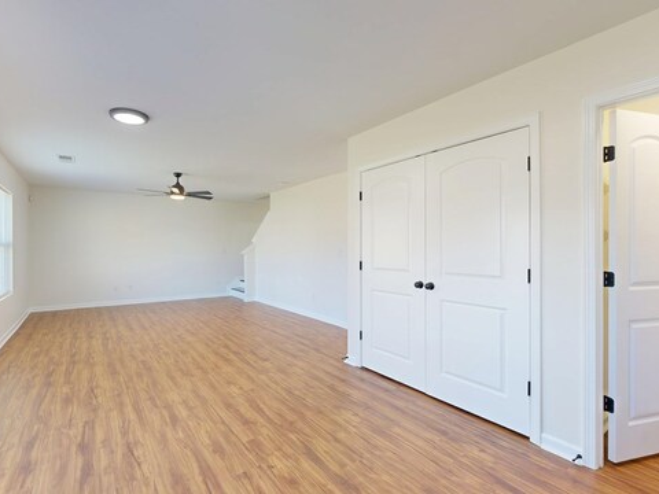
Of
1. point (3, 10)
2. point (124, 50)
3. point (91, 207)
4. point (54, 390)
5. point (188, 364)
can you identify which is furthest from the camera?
point (91, 207)

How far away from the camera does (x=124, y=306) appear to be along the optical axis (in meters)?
7.11

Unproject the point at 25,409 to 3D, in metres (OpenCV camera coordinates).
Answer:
(-2.33, 1.24, 2.56)

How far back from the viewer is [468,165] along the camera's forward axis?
2.82 meters

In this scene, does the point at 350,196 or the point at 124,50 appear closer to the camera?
the point at 124,50

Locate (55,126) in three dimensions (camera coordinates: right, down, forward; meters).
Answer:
(-2.61, -1.14, 3.22)

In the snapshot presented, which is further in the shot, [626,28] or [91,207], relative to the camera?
[91,207]

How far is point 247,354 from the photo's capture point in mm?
4152

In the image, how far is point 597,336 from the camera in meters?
2.23

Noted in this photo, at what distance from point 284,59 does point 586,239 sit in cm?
206

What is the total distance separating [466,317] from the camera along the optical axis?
2.87 m

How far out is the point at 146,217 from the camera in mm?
7622

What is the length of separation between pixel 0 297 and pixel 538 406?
5.84 meters

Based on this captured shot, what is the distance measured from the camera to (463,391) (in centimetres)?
289

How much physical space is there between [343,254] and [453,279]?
9.46 feet

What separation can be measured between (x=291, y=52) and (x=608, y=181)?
2028mm

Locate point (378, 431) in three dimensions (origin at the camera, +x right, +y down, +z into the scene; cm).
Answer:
(32, 125, 253)

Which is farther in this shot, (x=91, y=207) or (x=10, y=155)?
(x=91, y=207)

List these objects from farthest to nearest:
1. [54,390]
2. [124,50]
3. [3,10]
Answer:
[54,390] > [124,50] > [3,10]

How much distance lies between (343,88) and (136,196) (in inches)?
250

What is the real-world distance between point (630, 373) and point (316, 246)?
4.48m

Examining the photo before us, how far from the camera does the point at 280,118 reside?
3273 millimetres

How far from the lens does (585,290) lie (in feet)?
7.39
